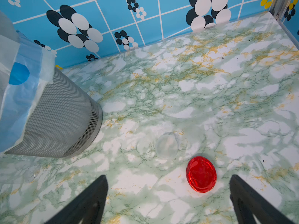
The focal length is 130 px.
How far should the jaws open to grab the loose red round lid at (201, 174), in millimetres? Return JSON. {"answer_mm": 61}
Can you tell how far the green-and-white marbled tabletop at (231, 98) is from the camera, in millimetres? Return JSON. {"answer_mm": 334}
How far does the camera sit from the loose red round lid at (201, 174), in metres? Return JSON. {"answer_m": 0.261}
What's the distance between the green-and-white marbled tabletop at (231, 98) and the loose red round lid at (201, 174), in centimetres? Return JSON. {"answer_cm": 19.8}
